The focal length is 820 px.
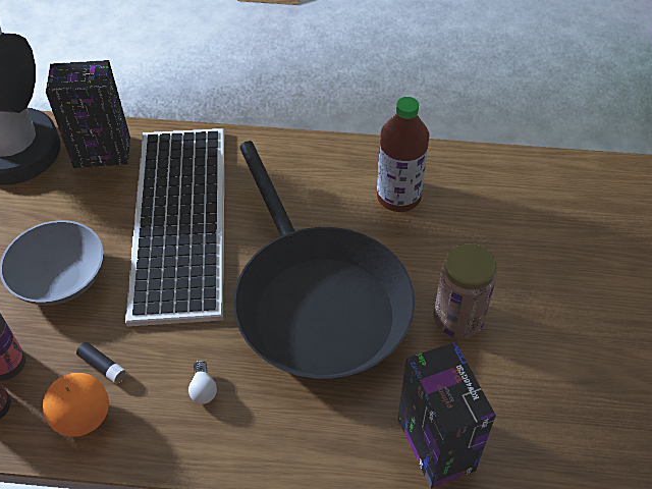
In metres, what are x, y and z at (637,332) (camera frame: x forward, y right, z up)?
(1.097, 0.421, -0.119)

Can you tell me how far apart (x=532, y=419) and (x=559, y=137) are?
4.578 ft

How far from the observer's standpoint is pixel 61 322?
1115mm

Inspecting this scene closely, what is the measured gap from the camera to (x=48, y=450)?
1003mm

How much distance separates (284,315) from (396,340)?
6.41 inches

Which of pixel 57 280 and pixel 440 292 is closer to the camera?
pixel 440 292

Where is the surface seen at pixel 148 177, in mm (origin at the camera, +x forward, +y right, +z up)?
(1252, -271, 102)

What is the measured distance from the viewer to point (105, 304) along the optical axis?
1.132 meters

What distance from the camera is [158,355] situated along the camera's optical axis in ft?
3.552

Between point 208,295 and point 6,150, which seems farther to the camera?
point 6,150

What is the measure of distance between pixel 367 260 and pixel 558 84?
1472mm

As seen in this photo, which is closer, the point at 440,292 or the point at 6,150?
the point at 440,292

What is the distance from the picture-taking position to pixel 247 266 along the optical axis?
1113 millimetres

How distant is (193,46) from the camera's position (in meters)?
2.500

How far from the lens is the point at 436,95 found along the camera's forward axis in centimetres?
236.2

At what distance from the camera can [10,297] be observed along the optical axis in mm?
1139

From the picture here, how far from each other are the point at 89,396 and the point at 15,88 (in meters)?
0.471
